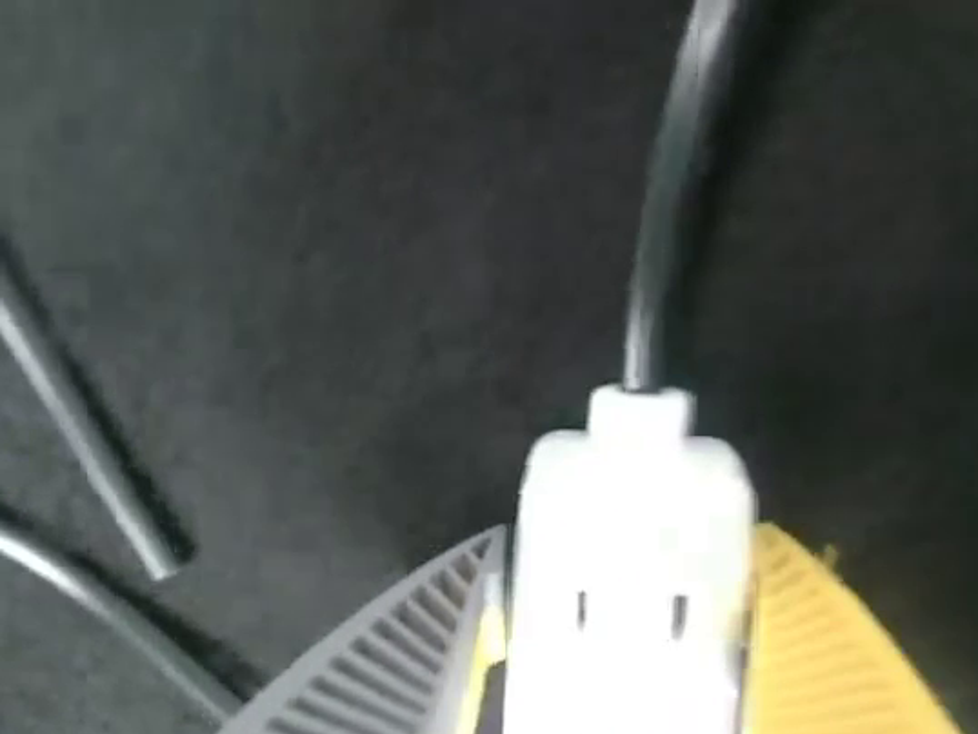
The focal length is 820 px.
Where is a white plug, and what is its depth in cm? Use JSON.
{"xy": [637, 516], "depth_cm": 10.6}
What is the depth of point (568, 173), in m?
0.109
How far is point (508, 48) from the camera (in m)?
0.105
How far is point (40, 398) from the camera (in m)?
0.131
